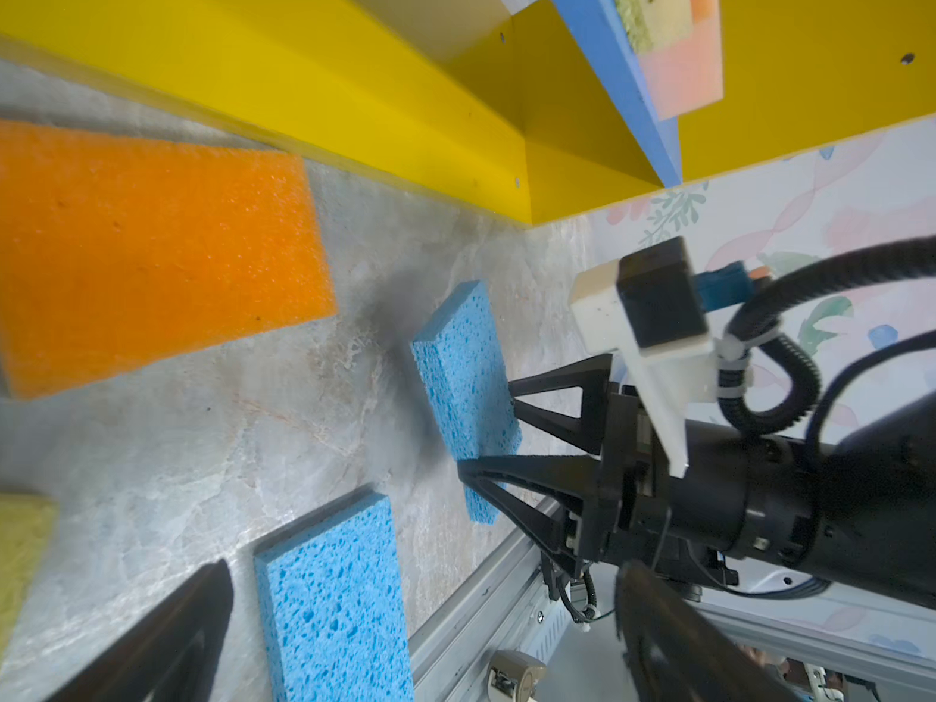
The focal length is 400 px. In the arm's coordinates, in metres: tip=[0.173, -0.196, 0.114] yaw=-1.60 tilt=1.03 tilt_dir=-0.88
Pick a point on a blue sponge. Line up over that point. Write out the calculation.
Blue sponge: pixel (337, 599)
Where the gripper would land: (210, 515)
Error right in the image ≈ 0.055 m
Error up in the image ≈ -0.044 m
Image right, in the arm's axes = (cos(yaw), sin(yaw)) = (cos(-1.60), sin(-1.60)) = (-0.029, -1.000)
Image up, in the arm's axes = (-sin(yaw), cos(yaw)) = (1.000, -0.029)
Move = error right * image right + error up * image up = 0.055 * (-0.029, -1.000) + (-0.044) * (1.000, -0.029) = (-0.046, -0.054) m
Goal = tip + move = (0.173, -0.196) + (-0.046, -0.054) = (0.127, -0.250) m
Distance to move = sqrt((-0.046)^2 + (-0.054)^2) = 0.071 m
Lined up before moving (within 0.02 m)? 0.071 >= 0.02, so no
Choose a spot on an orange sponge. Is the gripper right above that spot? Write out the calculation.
Orange sponge: pixel (125, 247)
Where the gripper would land: (210, 515)
Error right in the image ≈ -0.041 m
Error up in the image ≈ 0.087 m
Image right, in the arm's axes = (cos(yaw), sin(yaw)) = (cos(-1.60), sin(-1.60)) = (-0.029, -1.000)
Image up, in the arm's axes = (-sin(yaw), cos(yaw)) = (1.000, -0.029)
Move = error right * image right + error up * image up = -0.041 * (-0.029, -1.000) + 0.087 * (1.000, -0.029) = (0.088, 0.038) m
Goal = tip + move = (0.173, -0.196) + (0.088, 0.038) = (0.261, -0.158) m
Distance to move = sqrt(0.088^2 + 0.038^2) = 0.096 m
Lined up (within 0.02 m)? 0.096 >= 0.02, so no
